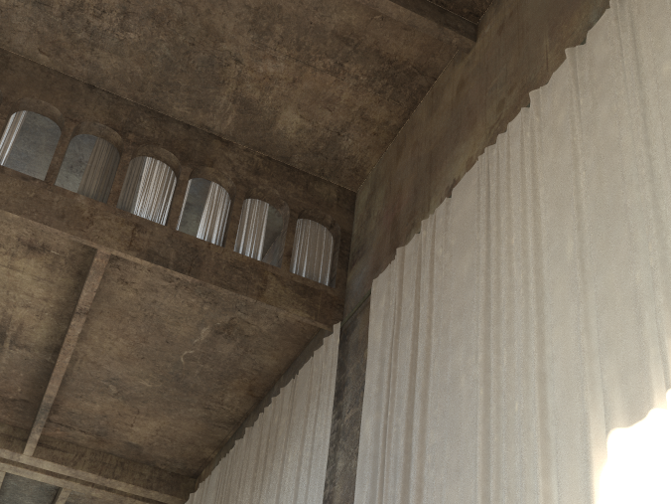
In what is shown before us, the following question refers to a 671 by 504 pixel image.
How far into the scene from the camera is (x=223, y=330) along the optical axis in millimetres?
13932

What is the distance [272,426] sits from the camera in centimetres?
1356

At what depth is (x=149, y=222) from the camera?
12.3 meters

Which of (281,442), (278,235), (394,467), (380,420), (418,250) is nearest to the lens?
(394,467)

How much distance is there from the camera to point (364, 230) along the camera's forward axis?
13.4 m

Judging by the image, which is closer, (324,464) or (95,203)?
(324,464)

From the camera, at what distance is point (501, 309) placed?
322 inches

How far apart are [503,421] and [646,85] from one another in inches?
115

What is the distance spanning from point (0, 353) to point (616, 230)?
38.1 feet

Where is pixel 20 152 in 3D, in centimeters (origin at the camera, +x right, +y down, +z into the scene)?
(-620, -194, 1739)

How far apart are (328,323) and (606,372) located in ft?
22.1

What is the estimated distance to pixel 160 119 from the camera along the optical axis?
1351 cm

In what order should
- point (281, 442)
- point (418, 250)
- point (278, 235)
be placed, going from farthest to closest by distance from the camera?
point (278, 235) → point (281, 442) → point (418, 250)

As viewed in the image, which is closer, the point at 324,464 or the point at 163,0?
the point at 324,464

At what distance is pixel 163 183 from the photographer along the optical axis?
522 inches

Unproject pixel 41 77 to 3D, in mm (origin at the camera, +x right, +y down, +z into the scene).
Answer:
(-4258, -2498, 12959)

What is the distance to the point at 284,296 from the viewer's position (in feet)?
41.3

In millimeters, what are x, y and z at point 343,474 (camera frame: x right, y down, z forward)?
(114, 2744, 10588)

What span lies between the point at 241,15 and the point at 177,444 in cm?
866

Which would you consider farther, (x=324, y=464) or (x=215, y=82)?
(x=215, y=82)

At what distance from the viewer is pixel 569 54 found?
8715 mm

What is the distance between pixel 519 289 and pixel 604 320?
4.81 ft

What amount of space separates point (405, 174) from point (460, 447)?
5508 millimetres
